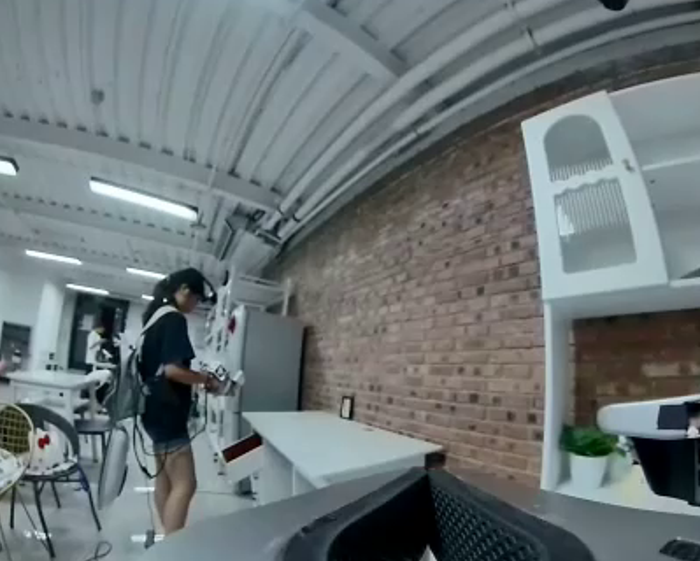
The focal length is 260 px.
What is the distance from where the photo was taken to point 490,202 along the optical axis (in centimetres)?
115.3

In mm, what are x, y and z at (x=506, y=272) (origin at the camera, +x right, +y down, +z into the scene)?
(635, -55, 982)

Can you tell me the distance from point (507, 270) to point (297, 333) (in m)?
1.80

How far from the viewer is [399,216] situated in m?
1.72

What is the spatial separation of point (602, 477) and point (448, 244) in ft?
3.87

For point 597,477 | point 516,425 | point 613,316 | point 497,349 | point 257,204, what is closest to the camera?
point 597,477

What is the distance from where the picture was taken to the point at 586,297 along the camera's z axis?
480 mm

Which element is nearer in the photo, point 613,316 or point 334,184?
point 613,316

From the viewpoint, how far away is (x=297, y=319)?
92.40 inches

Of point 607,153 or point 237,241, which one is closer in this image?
point 607,153

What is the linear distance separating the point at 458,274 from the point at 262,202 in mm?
2382

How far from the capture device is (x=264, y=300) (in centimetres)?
307.3

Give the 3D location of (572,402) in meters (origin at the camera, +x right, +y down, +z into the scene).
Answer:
(0.718, 0.379, 0.603)

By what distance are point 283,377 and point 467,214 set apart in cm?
183.6

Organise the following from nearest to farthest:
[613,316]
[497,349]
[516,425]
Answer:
[613,316], [516,425], [497,349]

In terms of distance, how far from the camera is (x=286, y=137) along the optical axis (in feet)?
7.54

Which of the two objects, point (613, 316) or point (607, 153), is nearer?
point (607, 153)

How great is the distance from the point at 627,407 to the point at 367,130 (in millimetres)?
2098

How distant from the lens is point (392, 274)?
1.61m

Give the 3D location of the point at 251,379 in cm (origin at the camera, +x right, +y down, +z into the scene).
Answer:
(-79.9, 74.2, 201.3)

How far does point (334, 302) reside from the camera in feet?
6.96

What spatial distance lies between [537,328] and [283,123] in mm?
2343

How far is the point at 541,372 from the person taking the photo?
73.8 centimetres
